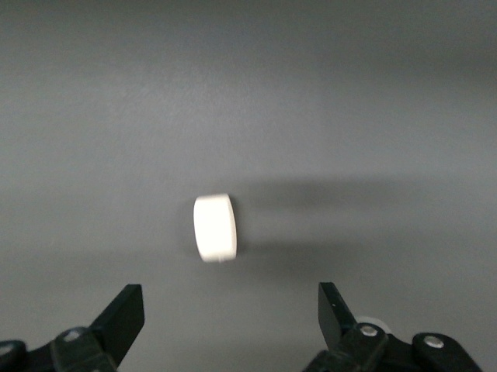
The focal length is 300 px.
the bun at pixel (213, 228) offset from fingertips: left: 2 centimetres, up: 2 centimetres and forward: 12 centimetres
